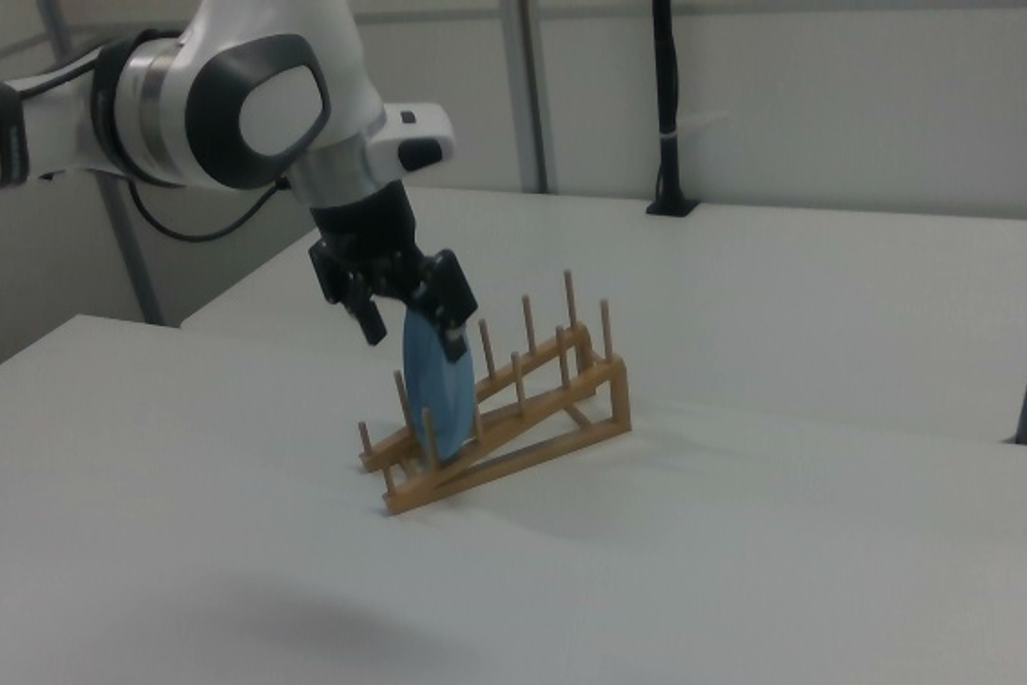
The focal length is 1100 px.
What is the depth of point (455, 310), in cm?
87.3
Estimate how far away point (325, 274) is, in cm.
93.6
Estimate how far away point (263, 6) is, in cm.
71.3
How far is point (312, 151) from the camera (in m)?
0.788
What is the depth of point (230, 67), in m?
0.691
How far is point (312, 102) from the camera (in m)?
0.733
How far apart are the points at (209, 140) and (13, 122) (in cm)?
12.6
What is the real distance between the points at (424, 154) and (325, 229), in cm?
9.9
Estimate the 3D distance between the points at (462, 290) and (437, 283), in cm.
2.7
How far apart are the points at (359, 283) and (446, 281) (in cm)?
8.5
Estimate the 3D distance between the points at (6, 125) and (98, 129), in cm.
6.5
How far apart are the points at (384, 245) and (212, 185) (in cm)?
15.8
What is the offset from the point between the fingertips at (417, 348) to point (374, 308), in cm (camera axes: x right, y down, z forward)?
-3.9, -3.6, 1.0
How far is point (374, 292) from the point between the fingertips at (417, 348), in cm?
6.8
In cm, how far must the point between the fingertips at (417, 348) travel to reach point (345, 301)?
7.4
